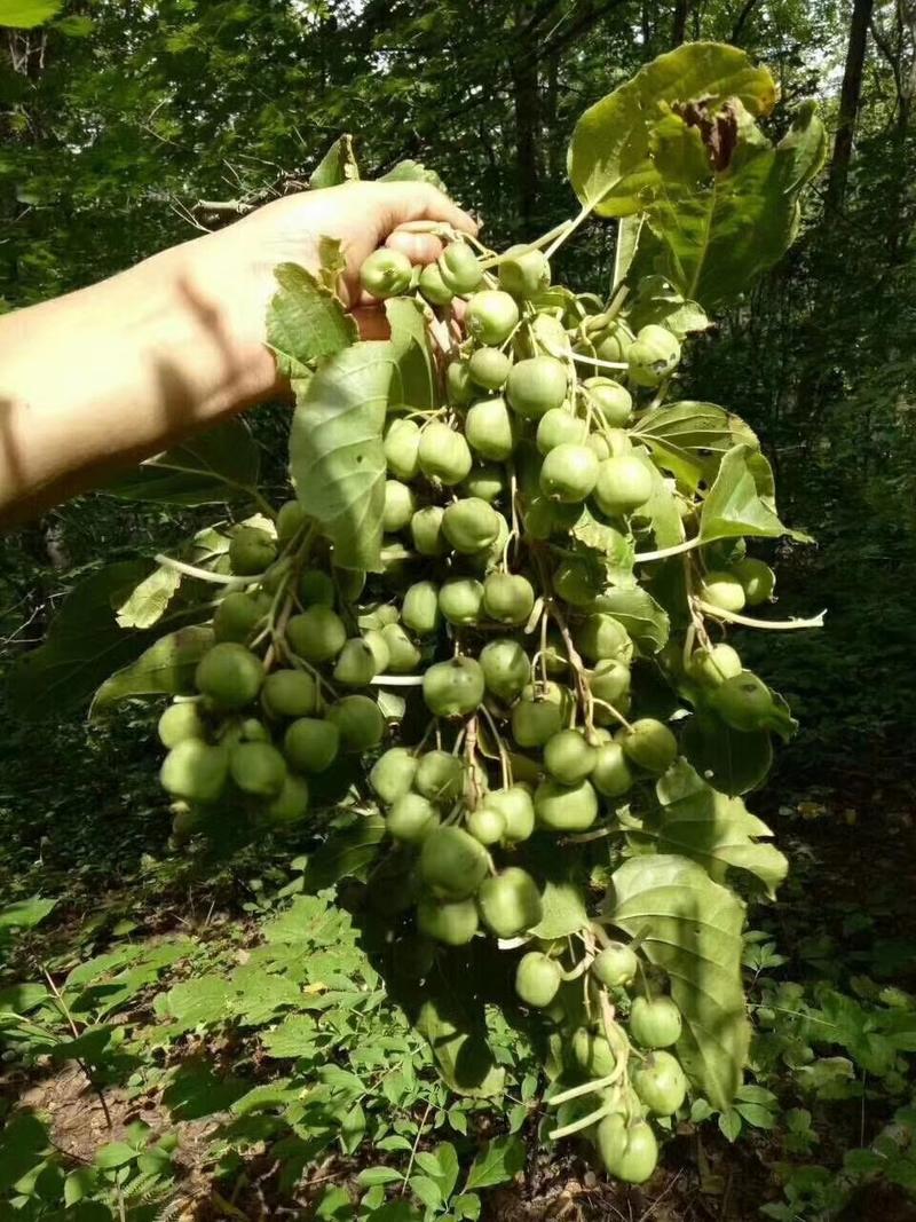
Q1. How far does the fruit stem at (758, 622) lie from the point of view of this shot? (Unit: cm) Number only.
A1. 46.8

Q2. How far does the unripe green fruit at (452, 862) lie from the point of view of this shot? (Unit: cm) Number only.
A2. 43.2

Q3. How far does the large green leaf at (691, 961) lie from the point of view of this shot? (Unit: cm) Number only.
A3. 50.3

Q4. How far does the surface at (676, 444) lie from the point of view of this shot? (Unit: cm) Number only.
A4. 49.7

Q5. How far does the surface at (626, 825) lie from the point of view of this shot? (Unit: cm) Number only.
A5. 52.8

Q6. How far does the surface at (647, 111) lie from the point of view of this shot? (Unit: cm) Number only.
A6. 49.9

